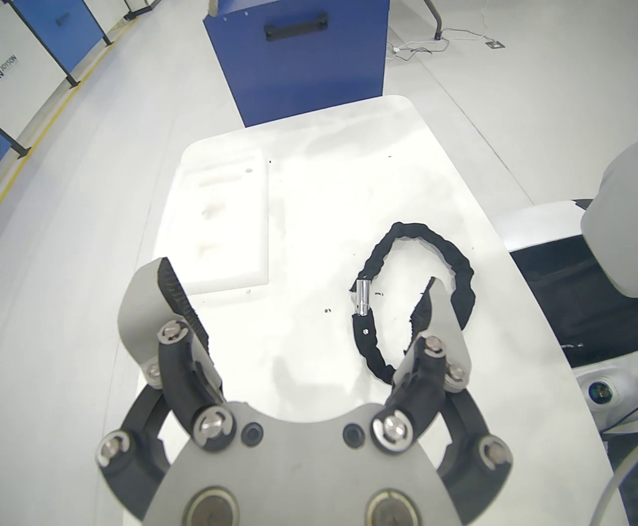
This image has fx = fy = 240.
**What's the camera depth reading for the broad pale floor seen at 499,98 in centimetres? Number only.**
142.8

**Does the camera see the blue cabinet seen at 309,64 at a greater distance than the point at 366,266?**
Yes

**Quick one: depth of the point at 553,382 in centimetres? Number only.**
26.8

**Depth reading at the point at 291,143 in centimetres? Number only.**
56.8

